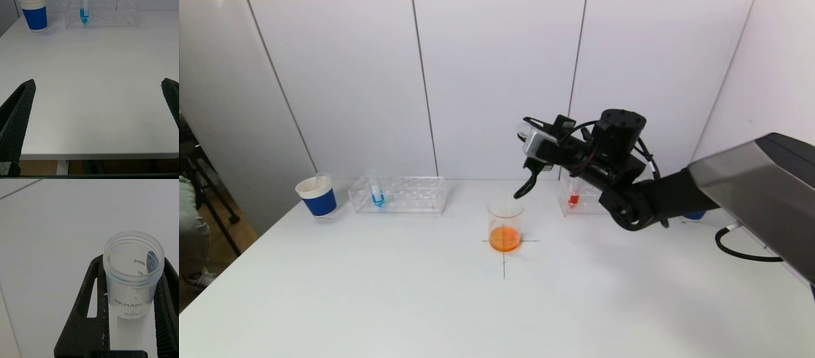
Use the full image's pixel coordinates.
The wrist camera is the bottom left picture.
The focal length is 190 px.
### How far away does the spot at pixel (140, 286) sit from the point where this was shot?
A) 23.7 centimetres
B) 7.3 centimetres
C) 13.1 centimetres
C)

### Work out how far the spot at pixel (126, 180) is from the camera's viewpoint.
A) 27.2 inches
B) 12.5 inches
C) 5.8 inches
B)

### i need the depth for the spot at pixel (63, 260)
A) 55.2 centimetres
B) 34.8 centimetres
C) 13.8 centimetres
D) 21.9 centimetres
B)

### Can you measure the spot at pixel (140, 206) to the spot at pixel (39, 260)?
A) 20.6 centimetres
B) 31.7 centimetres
A)

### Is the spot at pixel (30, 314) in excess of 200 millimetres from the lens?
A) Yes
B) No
A)

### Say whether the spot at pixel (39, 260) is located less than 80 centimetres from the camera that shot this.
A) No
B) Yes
B)

